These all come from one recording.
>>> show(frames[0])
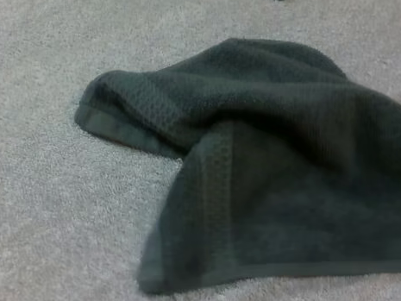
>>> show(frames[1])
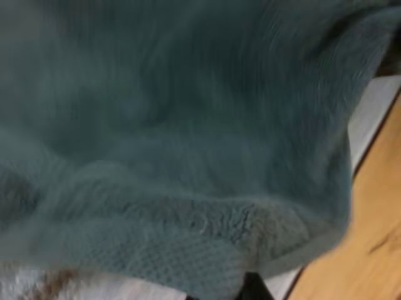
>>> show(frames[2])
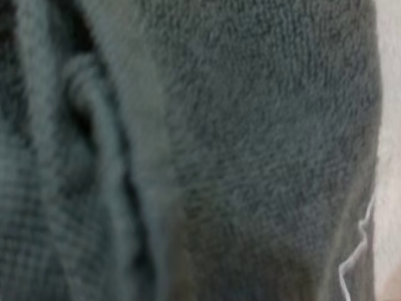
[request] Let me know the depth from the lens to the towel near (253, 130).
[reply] 12.8 cm
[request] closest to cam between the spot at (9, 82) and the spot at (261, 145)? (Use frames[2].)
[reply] the spot at (9, 82)
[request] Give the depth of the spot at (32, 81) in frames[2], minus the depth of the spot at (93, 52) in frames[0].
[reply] -29.1 cm
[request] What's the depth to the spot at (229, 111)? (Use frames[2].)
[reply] 12.5 cm
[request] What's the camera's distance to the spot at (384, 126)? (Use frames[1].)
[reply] 44.8 cm
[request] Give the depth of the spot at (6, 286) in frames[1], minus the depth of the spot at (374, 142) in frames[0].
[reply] -12.1 cm
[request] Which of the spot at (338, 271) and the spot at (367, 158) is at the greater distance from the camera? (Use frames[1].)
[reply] the spot at (367, 158)
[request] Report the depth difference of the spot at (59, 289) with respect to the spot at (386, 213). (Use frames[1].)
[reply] -15.1 cm
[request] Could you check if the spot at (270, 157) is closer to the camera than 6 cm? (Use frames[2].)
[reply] no
